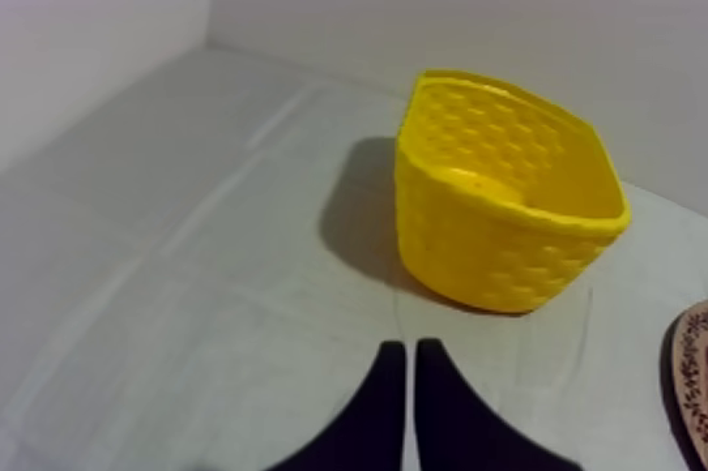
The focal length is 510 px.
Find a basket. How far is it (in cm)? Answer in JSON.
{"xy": [512, 210], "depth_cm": 32.7}
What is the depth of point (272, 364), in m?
0.321
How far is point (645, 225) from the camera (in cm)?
60.4
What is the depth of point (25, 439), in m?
0.221
